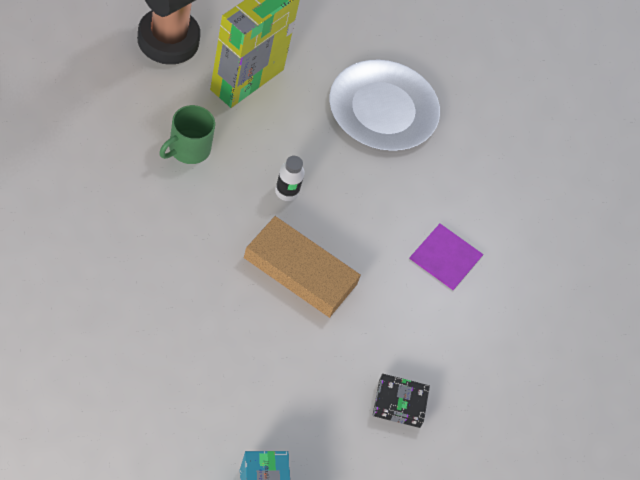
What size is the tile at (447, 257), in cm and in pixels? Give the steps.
Actual size ≈ 9.9 cm
Edge pixels: (424, 240), (468, 272)
Size in pixels = √((468 - 424)² + (272 - 240)²) = 54 px
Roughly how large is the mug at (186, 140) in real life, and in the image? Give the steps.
Actual size ≈ 10.6 cm
Edge pixels: (182, 162), (195, 105)
Size in pixels = √((195 - 182)² + (162 - 105)²) = 58 px
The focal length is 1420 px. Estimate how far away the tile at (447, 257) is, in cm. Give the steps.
Distance = focal length × actual size / size in pixels = 1420 × 9.9 / 54 = 260.3 cm
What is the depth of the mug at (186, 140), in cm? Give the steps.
Distance = focal length × actual size / size in pixels = 1420 × 10.6 / 58 = 259.5 cm
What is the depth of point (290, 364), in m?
2.391
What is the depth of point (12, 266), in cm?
240.2
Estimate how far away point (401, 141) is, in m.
2.663
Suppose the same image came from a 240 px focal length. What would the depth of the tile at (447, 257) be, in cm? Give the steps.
Distance = focal length × actual size / size in pixels = 240 × 9.9 / 54 = 44.0 cm
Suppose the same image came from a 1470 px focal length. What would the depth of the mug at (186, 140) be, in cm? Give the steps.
Distance = focal length × actual size / size in pixels = 1470 × 10.6 / 58 = 268.7 cm
